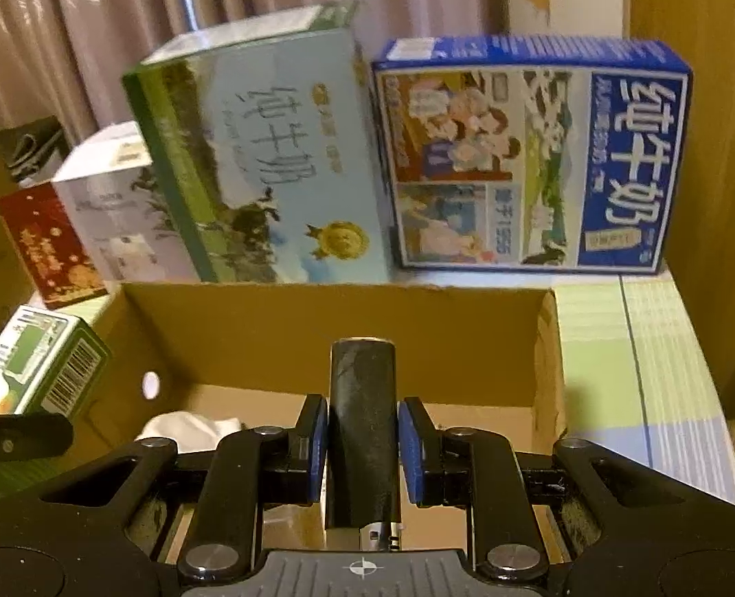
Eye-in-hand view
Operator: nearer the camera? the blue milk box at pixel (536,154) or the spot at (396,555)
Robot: spot at (396,555)
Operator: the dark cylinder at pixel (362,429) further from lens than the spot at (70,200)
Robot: No.
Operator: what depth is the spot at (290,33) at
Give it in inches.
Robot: 14.1
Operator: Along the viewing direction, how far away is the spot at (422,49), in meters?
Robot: 0.426
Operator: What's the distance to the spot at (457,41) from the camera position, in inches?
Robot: 17.1
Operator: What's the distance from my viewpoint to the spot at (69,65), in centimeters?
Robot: 125.6
